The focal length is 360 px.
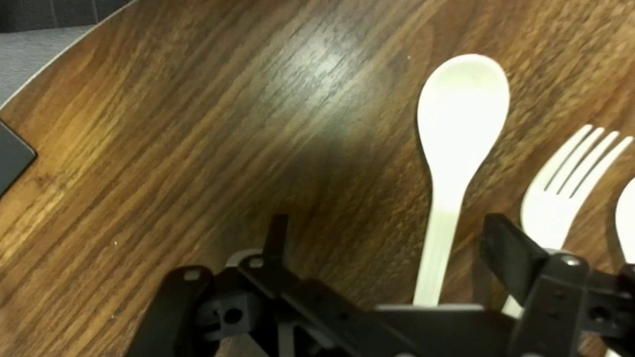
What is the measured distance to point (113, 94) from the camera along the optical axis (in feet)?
0.527

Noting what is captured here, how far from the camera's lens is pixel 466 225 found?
17.0 centimetres

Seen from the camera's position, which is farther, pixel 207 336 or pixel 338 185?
pixel 338 185

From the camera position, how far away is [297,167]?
0.542ft

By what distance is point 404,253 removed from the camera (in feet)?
0.564

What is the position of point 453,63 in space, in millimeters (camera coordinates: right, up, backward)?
(58, 51, -157)

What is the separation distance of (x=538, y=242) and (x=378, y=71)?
0.107m

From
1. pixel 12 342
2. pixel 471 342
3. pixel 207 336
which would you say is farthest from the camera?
pixel 12 342

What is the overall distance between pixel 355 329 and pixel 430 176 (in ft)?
0.339

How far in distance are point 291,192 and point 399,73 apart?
0.233 feet

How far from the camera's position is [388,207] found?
16.8 cm

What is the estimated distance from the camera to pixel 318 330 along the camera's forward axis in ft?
0.273

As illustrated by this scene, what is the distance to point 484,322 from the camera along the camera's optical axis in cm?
9.1

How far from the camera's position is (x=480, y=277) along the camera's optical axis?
174 millimetres

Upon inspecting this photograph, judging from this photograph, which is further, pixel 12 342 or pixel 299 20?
pixel 12 342

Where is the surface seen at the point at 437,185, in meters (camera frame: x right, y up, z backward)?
(0.053, -0.002, -0.165)

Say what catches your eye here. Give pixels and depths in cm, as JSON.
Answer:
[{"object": "fork", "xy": [545, 213], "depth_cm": 16.6}]

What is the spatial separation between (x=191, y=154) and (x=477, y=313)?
0.130 meters
